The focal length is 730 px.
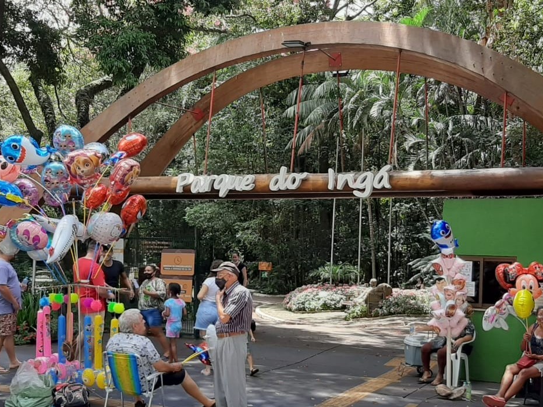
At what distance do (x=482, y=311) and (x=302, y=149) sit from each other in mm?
13809

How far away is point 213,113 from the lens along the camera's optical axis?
12889mm

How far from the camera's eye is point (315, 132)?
22611 mm

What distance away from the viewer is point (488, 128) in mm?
19601

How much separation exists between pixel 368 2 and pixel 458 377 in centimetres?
1870

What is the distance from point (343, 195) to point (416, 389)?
123 inches

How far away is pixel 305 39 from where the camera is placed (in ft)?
34.6

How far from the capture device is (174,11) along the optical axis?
51.5ft

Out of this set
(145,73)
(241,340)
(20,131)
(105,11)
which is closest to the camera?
(241,340)

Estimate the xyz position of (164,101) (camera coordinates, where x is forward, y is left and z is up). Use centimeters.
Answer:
(2381, 350, 334)

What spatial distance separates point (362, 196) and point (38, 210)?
416 centimetres

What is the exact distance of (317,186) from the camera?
10.2m

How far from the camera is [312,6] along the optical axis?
2413 cm

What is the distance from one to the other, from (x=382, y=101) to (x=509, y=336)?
1183 cm

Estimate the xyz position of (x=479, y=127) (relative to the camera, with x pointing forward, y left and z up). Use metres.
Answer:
(19.73, -5.64, 2.07)

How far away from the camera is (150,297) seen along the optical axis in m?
10.1

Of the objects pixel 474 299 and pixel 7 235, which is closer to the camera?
pixel 7 235

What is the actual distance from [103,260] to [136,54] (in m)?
8.35

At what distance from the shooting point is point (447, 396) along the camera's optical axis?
27.4ft

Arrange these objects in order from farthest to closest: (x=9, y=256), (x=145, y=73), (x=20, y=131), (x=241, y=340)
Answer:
1. (x=20, y=131)
2. (x=145, y=73)
3. (x=9, y=256)
4. (x=241, y=340)

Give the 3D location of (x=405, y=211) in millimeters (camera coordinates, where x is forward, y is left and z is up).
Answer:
(24443, -4507, -263)

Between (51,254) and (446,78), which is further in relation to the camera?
(446,78)

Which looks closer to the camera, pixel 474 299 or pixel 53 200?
pixel 53 200
